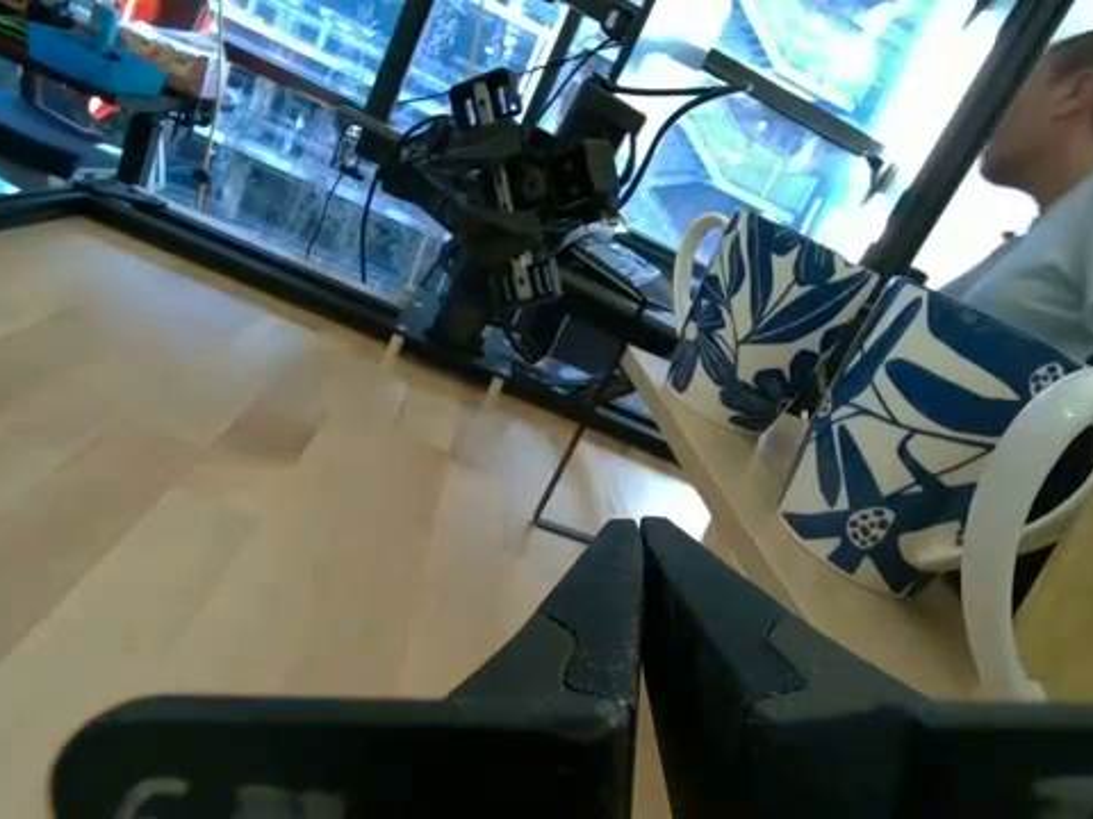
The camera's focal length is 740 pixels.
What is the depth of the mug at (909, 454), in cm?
27.8
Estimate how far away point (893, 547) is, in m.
0.282
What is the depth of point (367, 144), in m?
1.283
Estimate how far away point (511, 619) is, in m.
0.427
